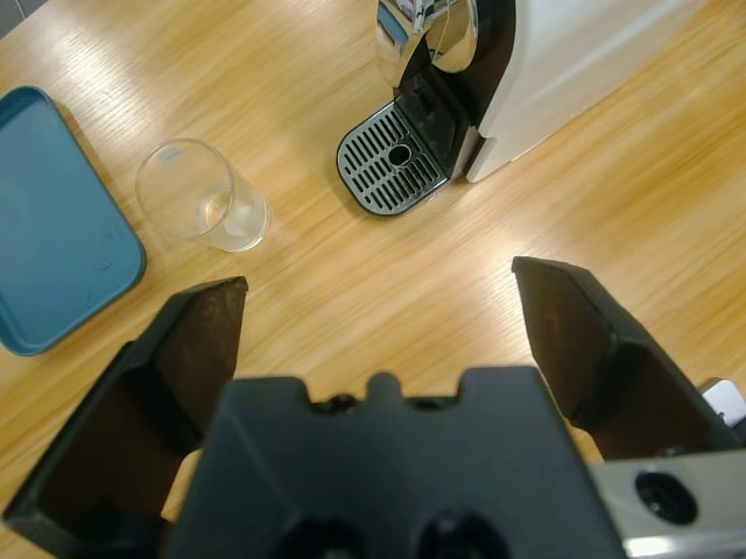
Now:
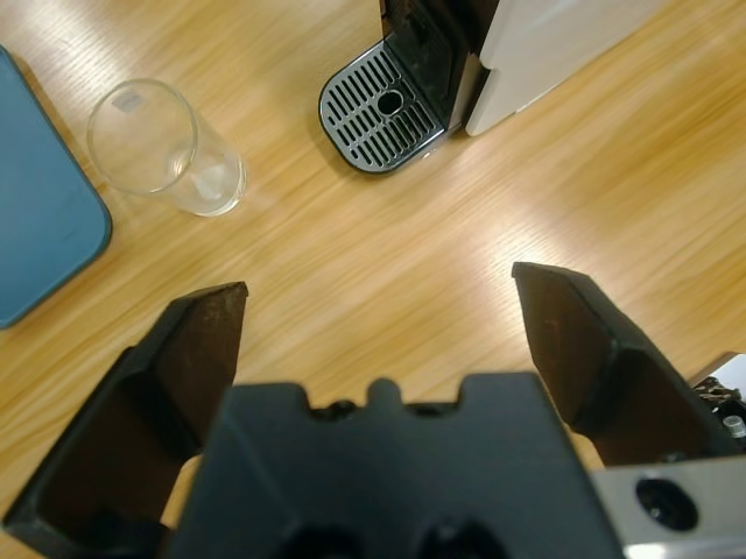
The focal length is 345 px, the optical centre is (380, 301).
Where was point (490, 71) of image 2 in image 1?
[486, 139]
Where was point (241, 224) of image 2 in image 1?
[264, 258]
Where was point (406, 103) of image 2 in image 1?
[413, 155]
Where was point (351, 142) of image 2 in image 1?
[365, 189]
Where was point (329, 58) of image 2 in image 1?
[345, 114]
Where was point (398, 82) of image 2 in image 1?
[406, 137]
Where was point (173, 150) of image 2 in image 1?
[204, 194]
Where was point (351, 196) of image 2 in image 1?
[363, 234]
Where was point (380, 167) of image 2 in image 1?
[390, 210]
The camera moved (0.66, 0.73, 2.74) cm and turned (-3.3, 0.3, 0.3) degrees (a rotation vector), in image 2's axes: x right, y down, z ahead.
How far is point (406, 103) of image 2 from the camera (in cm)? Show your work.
Same point in image 1: (413, 155)
Lens distortion: small
With the camera's turn undone = (413, 155) rotated by (3.3, -0.3, -0.3) degrees = (411, 131)
Parallax in y = 131 - 103 = 28 px
Pixels from centre = 131 - 301 = -170 px
Depth = (focal length · move down - pixels from centre · move ahead) / parallax = (345 · 0.73 - (-170) · 2.74) / 28 = (251.85 - (-465.8)) / 28 = 717.65 / 28 = 25.6 cm
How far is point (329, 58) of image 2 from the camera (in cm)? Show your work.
Same point in image 1: (345, 114)
Lens distortion: small
With the camera's turn undone = (345, 114) rotated by (3.3, -0.3, -0.3) degrees = (341, 88)
Parallax in y = 88 - 58 = 30 px
Pixels from centre = 88 - 301 = -213 px
Depth = (focal length · move down - pixels from centre · move ahead) / parallax = (345 · 0.73 - (-213) · 2.74) / 30 = (251.85 - (-583.62)) / 30 = 835.47 / 30 = 27.8 cm
